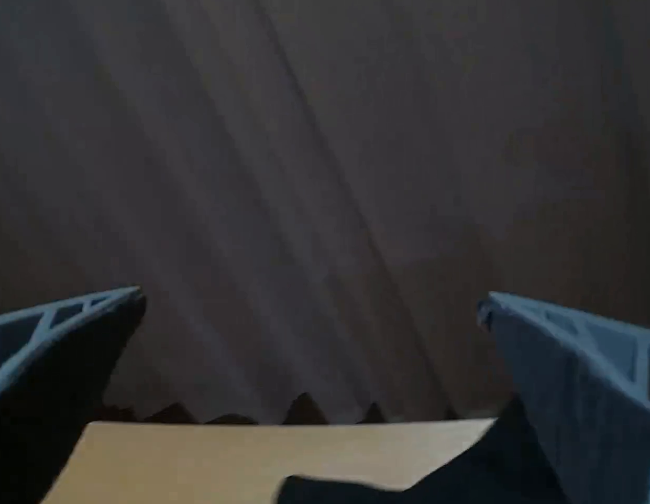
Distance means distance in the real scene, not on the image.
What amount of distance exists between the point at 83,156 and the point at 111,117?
0.123m

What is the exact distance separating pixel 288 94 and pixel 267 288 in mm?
422

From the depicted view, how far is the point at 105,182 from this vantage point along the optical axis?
3.039 ft

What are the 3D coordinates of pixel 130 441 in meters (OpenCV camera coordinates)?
(-0.171, 0.172, 0.461)

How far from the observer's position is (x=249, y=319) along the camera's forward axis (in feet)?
3.544

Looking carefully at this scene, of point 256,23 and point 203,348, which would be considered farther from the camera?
point 203,348

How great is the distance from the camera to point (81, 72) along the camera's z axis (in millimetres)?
778

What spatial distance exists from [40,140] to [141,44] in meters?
0.314

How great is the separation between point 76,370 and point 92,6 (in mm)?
782

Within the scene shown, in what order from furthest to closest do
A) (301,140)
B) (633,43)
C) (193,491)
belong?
1. (301,140)
2. (633,43)
3. (193,491)

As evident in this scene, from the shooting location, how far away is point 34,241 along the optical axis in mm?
1038

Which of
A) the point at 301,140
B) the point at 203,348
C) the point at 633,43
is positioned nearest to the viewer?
the point at 633,43

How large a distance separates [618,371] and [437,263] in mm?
792

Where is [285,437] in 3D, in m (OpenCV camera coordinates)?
(-0.029, 0.138, 0.395)

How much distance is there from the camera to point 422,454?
333 mm

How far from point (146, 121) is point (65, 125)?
0.175m

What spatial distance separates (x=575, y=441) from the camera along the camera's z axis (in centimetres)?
8.3

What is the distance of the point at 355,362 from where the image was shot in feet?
3.569

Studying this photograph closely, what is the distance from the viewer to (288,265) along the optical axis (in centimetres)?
95.3

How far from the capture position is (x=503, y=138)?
0.687 m

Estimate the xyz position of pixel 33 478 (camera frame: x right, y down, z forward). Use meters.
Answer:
(-0.044, 0.036, 0.077)

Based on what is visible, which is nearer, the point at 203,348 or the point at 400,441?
the point at 400,441

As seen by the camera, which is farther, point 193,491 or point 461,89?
point 461,89
